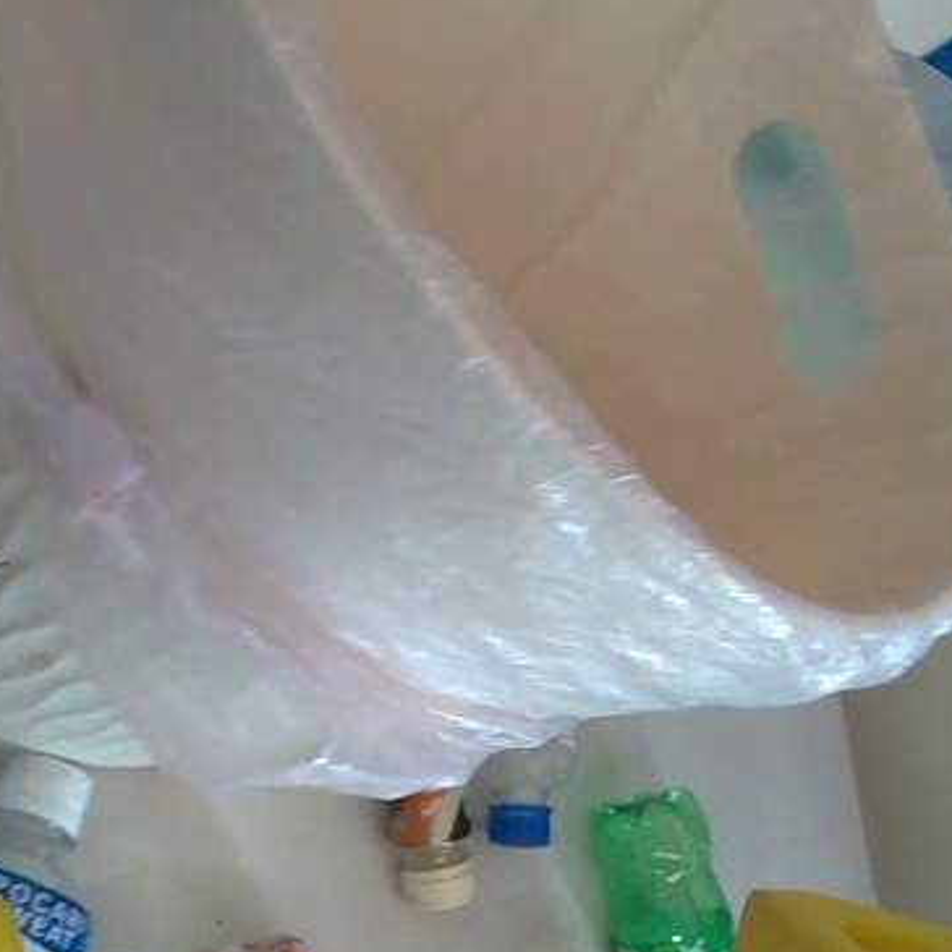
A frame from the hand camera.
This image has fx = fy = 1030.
Where's the translucent bottle seen at (24, 833) relative to the claw, left or right?
left
How far ahead of the fingertips is the translucent bottle seen at (24, 833), measured along the gripper's pointing direction (cm)? Say it as you would aloud.
nineteen centimetres
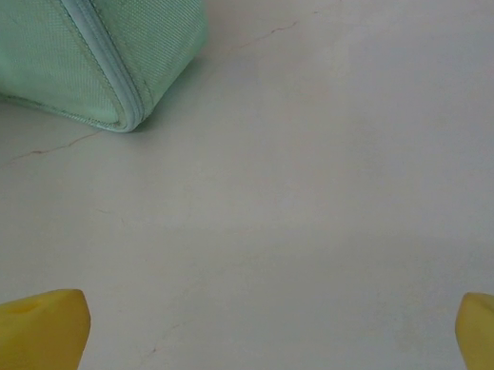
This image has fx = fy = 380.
Where's the bag seen at (82, 34) relative to the claw, left or right?
left
How far ahead of the fingertips is the bag seen at (82, 34), measured along the gripper's pointing direction (cm)? Say it as you would aloud.
ten centimetres
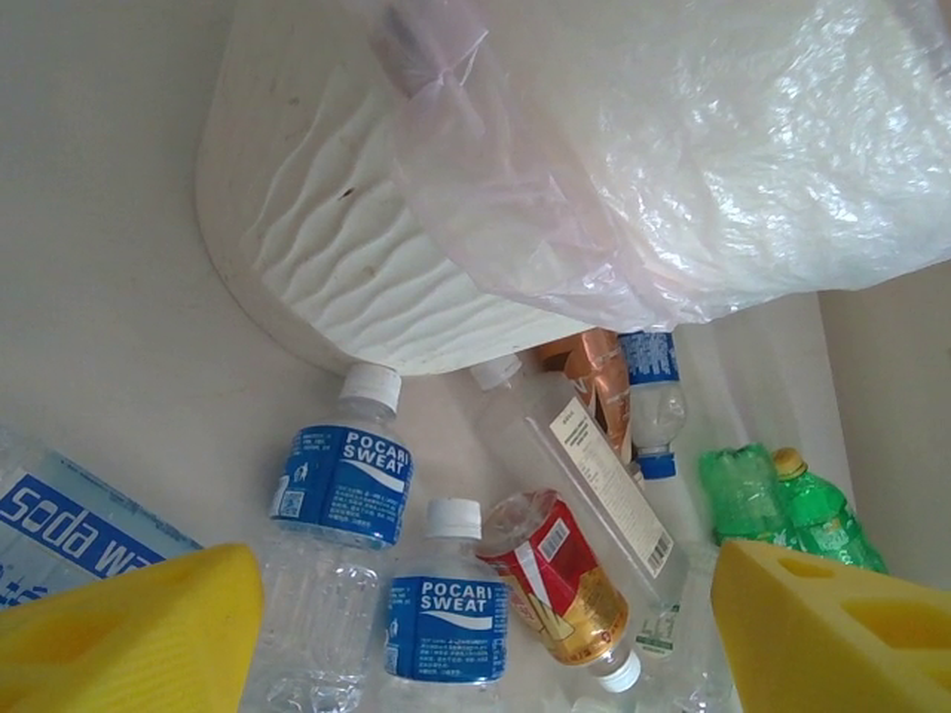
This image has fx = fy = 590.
Where's the translucent bottle seen at (342, 496) relative to the claw, left or right?
left
How far ahead of the fingertips is the translucent bottle seen at (342, 496), measured along the gripper's pointing direction (cm)? Say it as you would aloud.
fourteen centimetres
